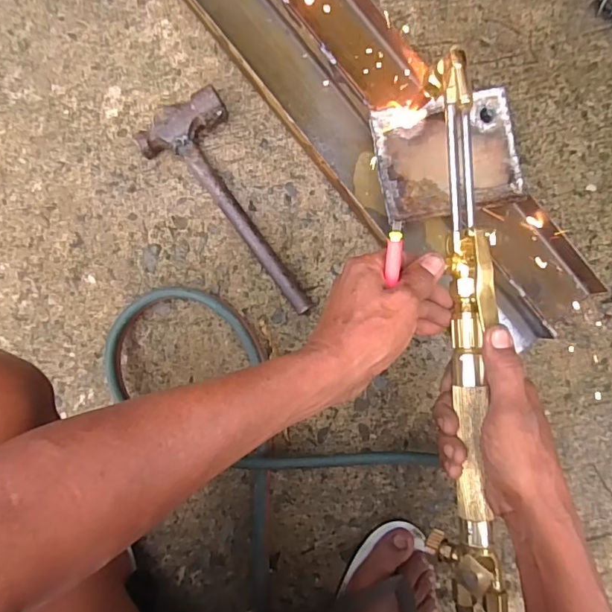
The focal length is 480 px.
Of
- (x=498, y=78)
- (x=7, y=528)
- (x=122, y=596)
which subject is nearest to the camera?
(x=7, y=528)

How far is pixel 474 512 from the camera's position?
0.37m

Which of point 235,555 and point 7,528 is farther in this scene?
point 235,555

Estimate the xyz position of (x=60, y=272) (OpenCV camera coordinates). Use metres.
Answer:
(-0.285, -0.039, 0.563)

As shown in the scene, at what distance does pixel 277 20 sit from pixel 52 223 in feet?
1.12

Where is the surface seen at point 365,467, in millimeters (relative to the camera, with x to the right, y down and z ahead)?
(66, 180, 536)

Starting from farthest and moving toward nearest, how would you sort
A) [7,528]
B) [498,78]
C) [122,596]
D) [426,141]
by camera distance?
[498,78] → [426,141] → [122,596] → [7,528]

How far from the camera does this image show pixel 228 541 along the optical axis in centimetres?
53.9

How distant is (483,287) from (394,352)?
0.10m

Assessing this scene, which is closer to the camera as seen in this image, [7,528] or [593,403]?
[7,528]

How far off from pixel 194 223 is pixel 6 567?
0.40 metres

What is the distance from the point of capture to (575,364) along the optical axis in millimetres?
548

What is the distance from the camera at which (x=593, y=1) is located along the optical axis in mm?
552

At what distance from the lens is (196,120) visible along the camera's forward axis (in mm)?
521

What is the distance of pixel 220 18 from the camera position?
1.803 feet

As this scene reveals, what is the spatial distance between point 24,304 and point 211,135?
29.2 centimetres

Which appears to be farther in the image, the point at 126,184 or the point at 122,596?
the point at 126,184

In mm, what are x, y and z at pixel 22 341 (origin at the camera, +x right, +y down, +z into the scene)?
(-333, 42, 568)

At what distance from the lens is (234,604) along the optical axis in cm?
53.8

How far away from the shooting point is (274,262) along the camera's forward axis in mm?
527

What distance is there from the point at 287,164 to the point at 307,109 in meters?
0.07

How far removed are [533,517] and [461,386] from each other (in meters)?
0.10

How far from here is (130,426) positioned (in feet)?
0.82
